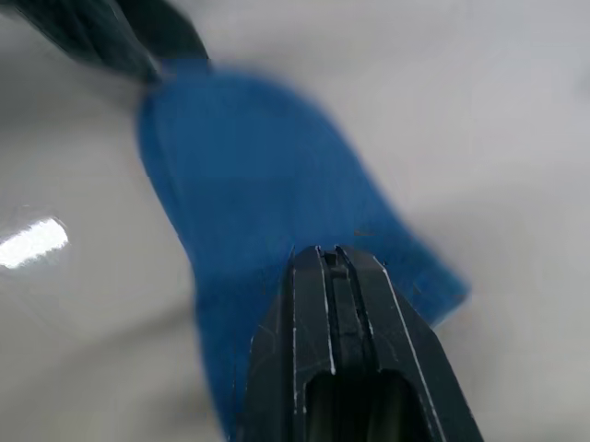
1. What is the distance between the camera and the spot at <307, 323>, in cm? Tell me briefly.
The spot at <307, 323> is at a depth of 6.3 cm.
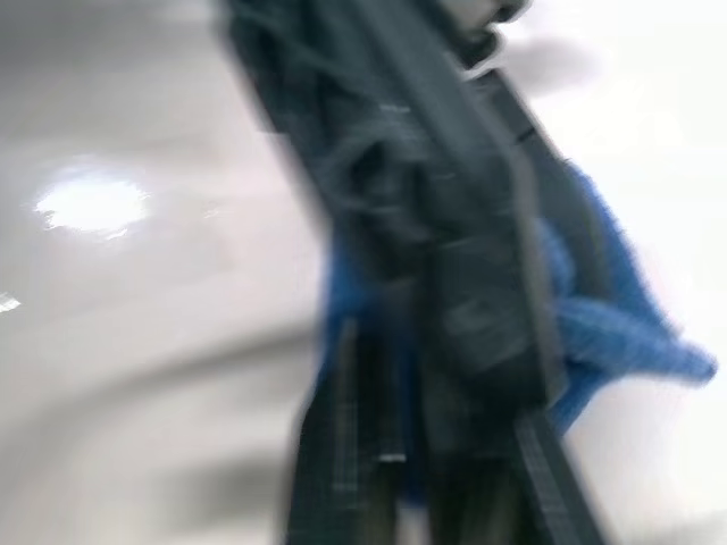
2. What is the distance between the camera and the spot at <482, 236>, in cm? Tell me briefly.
The spot at <482, 236> is at a depth of 5.7 cm.
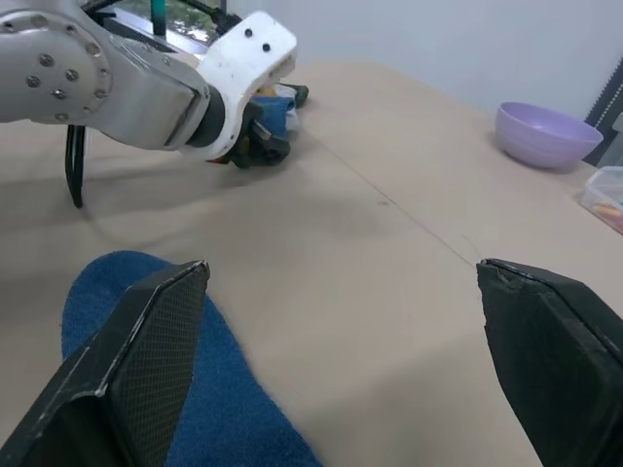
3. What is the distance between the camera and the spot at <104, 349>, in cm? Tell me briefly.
The spot at <104, 349> is at a depth of 6.1 cm.
